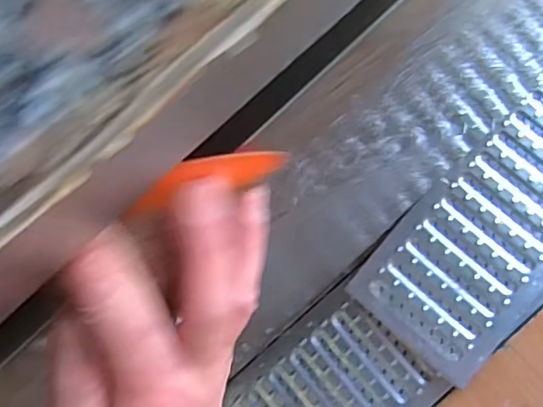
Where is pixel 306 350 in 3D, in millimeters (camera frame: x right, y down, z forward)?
(64, 244, 916)

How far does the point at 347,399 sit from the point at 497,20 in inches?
25.93

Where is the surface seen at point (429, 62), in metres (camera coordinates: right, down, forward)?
(0.256, -0.229, 0.843)

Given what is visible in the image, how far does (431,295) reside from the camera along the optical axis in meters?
0.845

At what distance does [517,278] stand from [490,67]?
0.346 metres

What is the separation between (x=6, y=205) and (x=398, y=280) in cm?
77.4

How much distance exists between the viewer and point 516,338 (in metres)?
0.817

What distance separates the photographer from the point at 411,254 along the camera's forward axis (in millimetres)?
863

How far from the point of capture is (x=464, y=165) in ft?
2.775

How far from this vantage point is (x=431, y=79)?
845mm

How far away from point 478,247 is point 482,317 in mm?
111

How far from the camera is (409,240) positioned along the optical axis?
0.866 m

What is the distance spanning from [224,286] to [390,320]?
68.9 centimetres

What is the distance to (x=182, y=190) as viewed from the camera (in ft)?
0.691

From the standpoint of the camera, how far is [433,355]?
833mm

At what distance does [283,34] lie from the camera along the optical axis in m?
0.807

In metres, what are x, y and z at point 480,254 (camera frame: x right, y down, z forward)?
(0.337, 0.084, 0.832)
